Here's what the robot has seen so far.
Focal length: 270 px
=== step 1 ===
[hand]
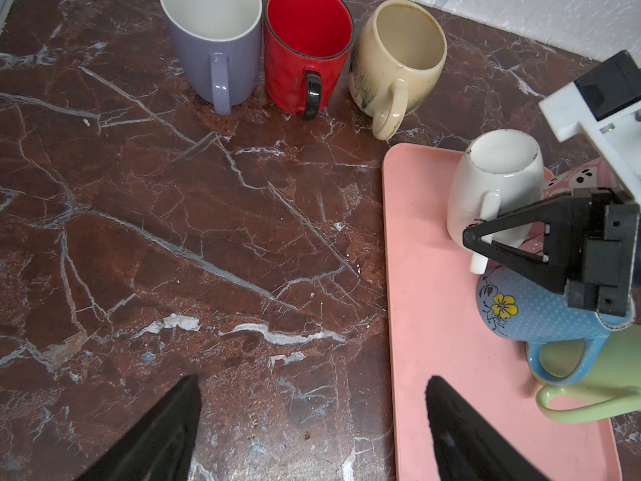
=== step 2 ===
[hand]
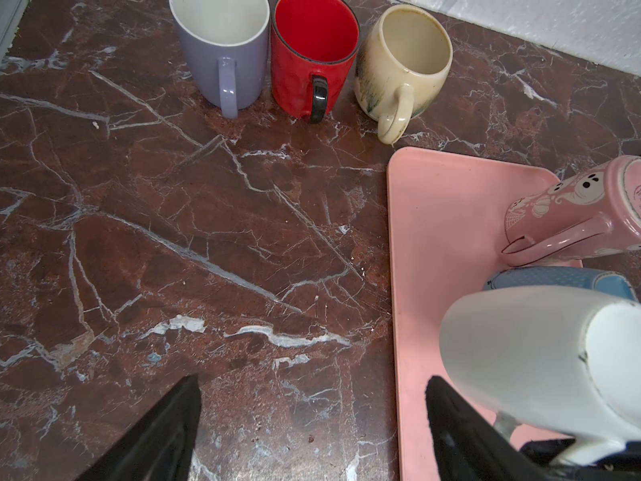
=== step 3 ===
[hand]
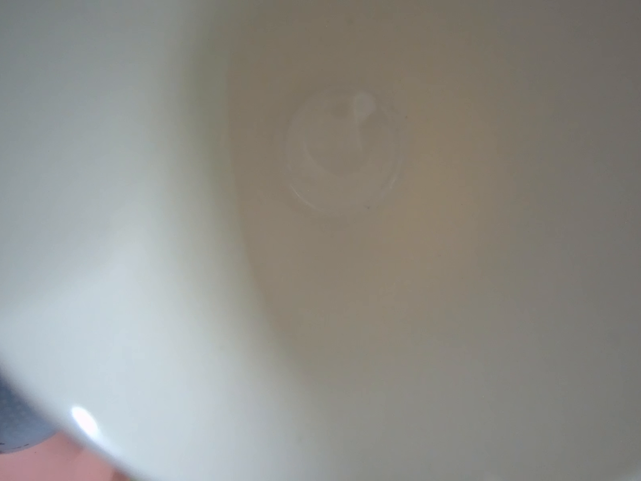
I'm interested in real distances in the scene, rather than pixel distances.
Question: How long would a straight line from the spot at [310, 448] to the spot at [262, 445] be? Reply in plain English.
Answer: ~1.1 cm

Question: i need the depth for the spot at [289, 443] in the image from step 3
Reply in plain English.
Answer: Roughly 6.1 cm from the viewpoint.

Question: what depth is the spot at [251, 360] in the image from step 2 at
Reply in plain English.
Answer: The spot at [251, 360] in the image from step 2 sits about 25.8 cm away.

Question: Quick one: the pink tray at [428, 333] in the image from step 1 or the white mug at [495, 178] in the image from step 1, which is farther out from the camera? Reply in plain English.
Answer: I'd go with the pink tray.

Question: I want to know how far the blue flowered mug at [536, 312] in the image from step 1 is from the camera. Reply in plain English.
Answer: 26.8 cm, roughly.

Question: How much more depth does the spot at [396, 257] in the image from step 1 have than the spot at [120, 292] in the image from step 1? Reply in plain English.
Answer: I'd say 6.8 cm.

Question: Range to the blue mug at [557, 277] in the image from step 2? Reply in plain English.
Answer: The camera is 26.0 cm from the blue mug at [557, 277] in the image from step 2.

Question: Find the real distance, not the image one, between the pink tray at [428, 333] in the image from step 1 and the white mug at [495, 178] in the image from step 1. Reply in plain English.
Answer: That's roughly 16.3 cm.

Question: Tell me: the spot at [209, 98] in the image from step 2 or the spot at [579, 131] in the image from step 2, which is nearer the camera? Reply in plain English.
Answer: The spot at [209, 98] in the image from step 2 is closest.

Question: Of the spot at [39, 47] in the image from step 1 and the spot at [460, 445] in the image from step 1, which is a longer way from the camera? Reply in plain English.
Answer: The more distant is the spot at [39, 47] in the image from step 1.

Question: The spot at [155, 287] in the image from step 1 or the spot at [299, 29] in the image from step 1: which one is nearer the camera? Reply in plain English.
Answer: The spot at [155, 287] in the image from step 1 is in front.

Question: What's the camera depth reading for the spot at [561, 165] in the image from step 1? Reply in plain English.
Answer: Roughly 41.6 cm.

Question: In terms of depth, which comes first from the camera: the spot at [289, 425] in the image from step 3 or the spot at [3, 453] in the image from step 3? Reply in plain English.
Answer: Going with the spot at [289, 425] in the image from step 3.

